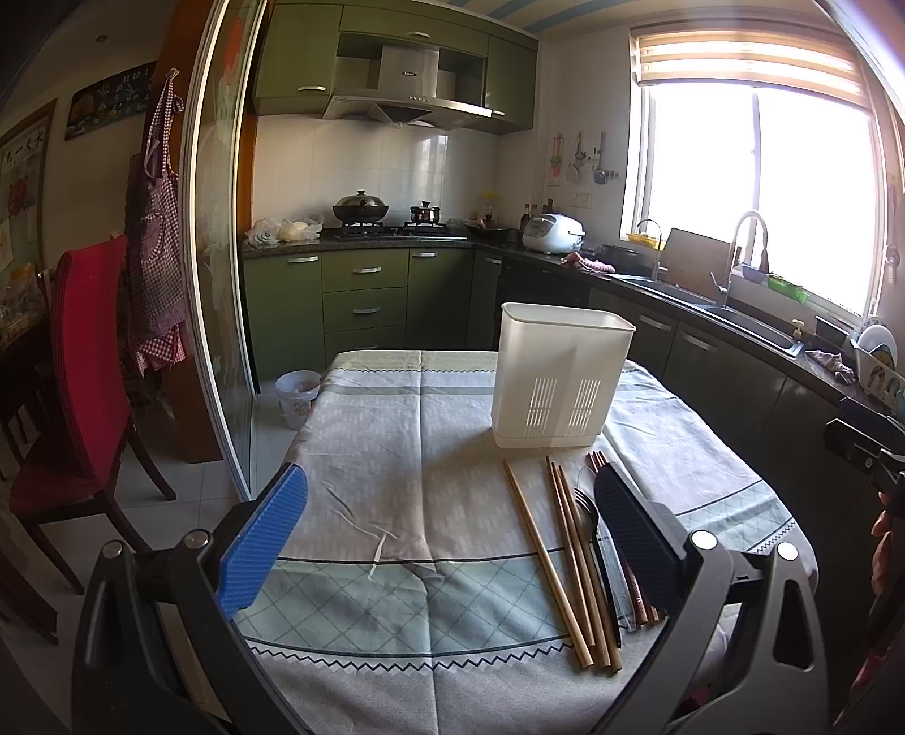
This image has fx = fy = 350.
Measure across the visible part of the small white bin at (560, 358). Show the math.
Actual size ~ 16.4 cm
Edge pixels: (555, 446), (569, 307)
Apparent size = sqrt((569 - 555)**2 + (446 - 307)**2) = 140 px
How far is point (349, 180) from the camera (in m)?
1.898
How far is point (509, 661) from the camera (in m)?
0.173
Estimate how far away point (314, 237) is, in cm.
173.9
